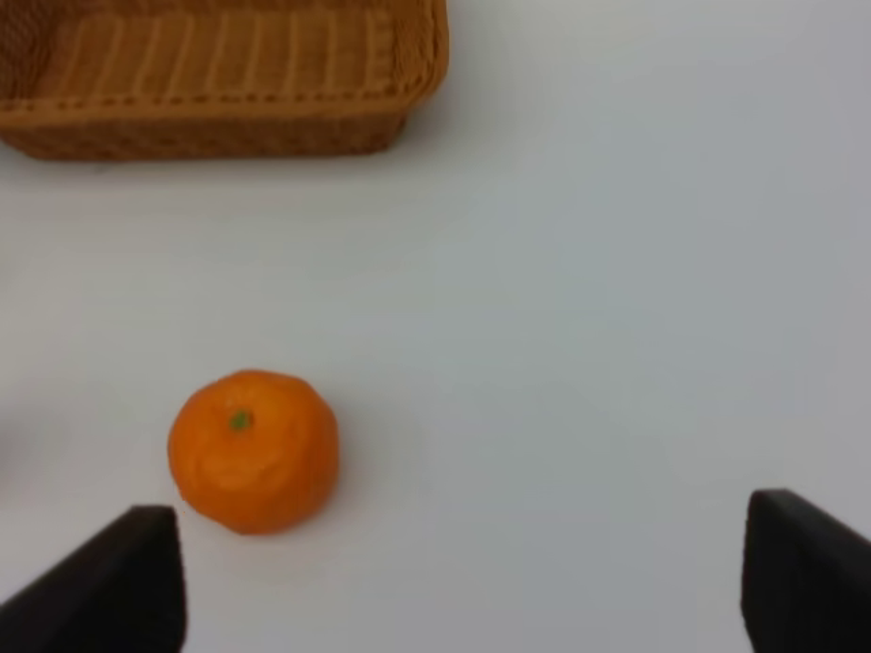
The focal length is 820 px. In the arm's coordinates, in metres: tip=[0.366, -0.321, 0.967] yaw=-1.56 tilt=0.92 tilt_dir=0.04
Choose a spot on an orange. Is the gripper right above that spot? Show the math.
Orange: at (253, 450)
Where the gripper would land: below the image
Error right in the image ~ -0.086 m
Error up in the image ~ 0.097 m
Image right, in the arm's axes = (cos(yaw), sin(yaw)) = (cos(-1.56), sin(-1.56)) = (0.011, -1.000)
Image up, in the arm's axes = (-sin(yaw), cos(yaw)) = (1.000, 0.011)
Move = error right * image right + error up * image up = -0.086 * (0.011, -1.000) + 0.097 * (1.000, 0.011) = (0.096, 0.087) m
Target = tip + move = (0.366, -0.321) + (0.096, 0.087) = (0.462, -0.234) m
Distance to move = sqrt(0.096**2 + 0.087**2) = 0.130 m
Lined up (within 0.02 m)? 0.130 >= 0.02, so no
